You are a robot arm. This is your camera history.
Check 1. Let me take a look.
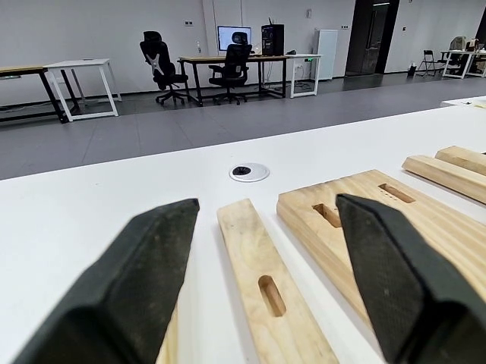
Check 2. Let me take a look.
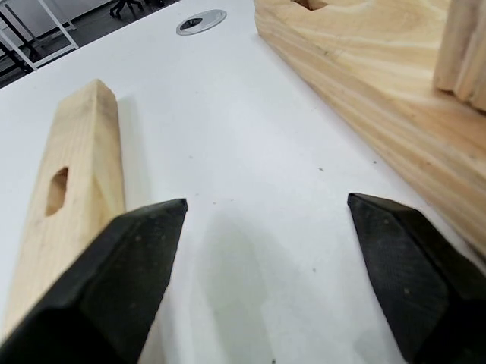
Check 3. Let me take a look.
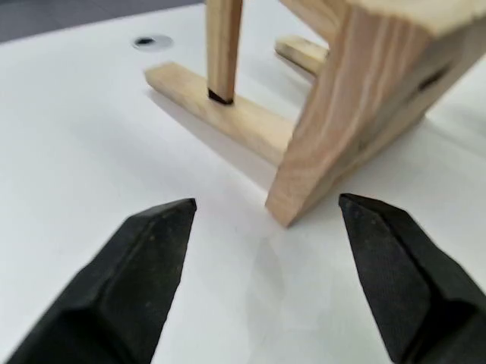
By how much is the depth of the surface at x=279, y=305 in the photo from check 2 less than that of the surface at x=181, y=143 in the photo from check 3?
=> 13.1 centimeters.
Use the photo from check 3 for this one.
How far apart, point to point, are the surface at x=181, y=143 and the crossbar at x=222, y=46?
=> 8.9 centimeters.
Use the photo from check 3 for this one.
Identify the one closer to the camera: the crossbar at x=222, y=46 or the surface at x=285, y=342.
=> The surface at x=285, y=342.
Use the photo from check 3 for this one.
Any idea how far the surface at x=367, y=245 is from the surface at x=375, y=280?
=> 1.1 centimeters.
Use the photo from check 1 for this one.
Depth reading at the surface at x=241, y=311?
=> 17.0 centimeters.
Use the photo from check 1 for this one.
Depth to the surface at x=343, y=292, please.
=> 17.5 centimeters.
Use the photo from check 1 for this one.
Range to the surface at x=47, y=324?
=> 4.2 centimeters.
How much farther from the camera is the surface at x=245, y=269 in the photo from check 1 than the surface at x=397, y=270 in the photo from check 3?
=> 12.0 centimeters.
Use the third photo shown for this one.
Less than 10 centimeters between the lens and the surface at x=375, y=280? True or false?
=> True.
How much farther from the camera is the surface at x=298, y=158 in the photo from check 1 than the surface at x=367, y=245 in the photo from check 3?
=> 32.1 centimeters.
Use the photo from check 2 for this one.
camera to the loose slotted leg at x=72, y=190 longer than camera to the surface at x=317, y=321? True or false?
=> True.
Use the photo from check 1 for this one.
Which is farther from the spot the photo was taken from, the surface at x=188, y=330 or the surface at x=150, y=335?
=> The surface at x=188, y=330.
